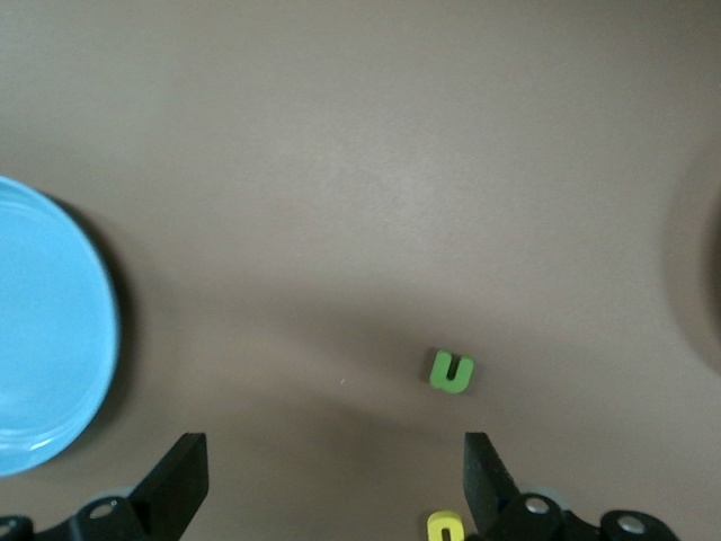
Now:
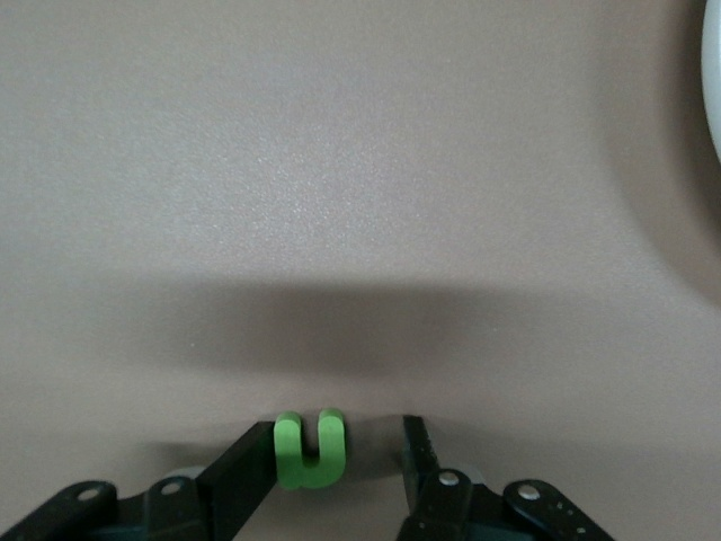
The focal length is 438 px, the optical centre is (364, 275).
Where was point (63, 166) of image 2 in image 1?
[374, 195]
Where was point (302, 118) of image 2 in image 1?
[500, 200]
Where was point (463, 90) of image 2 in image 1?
[591, 205]
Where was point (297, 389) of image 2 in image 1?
[457, 338]
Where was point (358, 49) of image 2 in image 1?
[539, 170]
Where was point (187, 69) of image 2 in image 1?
[448, 161]
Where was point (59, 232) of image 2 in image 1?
[362, 227]
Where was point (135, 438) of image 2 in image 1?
[369, 340]
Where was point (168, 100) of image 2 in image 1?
[434, 175]
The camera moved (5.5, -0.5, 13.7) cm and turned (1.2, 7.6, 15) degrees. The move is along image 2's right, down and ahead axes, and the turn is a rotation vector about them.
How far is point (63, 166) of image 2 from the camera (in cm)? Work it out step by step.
Same point in image 1: (374, 195)
Lens distortion: small
Without the rotation = (374, 195) rotated by (-1.2, -7.6, -15) degrees = (296, 211)
Parallax in x = 296 - 63 = 233 px
Pixels from centre = 296 - 364 = -68 px
Depth = (focal length * move right - pixels from centre * move ahead) / parallax = (438 * 5.5 - (-68) * 13.7) / 233 = (2409 - (-931.6)) / 233 = 3340.6 / 233 = 14.3 cm
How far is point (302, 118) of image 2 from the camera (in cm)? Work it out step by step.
Same point in image 1: (500, 200)
Lens distortion: small
Without the rotation = (500, 200) rotated by (-1.2, -7.6, -15) degrees = (417, 187)
Parallax in x = 417 - 302 = 115 px
Pixels from centre = 417 - 364 = 53 px
Depth = (focal length * move right - pixels from centre * move ahead) / parallax = (438 * 5.5 - 53 * 13.7) / 115 = (2409 - 726.1) / 115 = 1682.9 / 115 = 14.6 cm
